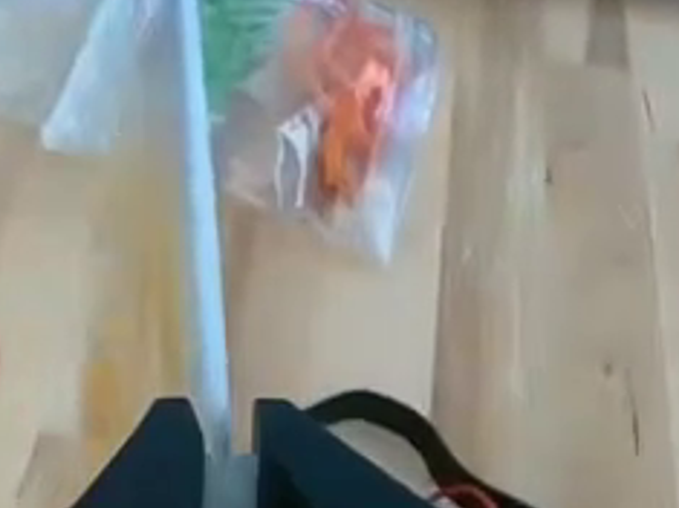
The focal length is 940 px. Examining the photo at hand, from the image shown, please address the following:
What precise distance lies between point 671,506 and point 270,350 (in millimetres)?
149

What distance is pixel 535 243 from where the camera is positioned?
420mm

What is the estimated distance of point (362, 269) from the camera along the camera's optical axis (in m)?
0.392

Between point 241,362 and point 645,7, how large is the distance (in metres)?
0.325

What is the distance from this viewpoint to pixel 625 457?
1.185ft

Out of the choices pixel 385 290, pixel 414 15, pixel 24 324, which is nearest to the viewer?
pixel 24 324

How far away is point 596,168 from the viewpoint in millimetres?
457

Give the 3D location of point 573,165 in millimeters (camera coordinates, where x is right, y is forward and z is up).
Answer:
(102, 455, 39)

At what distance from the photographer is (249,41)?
1.476ft

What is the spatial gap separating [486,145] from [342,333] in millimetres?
133

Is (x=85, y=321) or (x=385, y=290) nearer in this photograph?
(x=85, y=321)

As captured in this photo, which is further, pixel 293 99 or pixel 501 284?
pixel 293 99

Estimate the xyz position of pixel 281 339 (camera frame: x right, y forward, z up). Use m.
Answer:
(-0.023, 0.362, -0.033)

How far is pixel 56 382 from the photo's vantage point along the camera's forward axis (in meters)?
0.328

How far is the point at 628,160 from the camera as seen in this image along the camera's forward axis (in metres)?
0.465

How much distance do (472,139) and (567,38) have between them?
0.100 metres

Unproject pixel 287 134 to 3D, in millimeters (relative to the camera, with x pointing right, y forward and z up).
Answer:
(-25, 424, 53)

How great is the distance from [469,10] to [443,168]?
0.397 ft

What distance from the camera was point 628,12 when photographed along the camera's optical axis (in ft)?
1.772

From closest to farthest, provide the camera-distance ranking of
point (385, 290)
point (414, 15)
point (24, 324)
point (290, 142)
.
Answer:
1. point (24, 324)
2. point (385, 290)
3. point (290, 142)
4. point (414, 15)

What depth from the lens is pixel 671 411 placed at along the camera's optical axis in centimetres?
37.8

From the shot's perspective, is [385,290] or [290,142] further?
[290,142]

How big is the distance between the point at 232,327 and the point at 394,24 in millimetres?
196
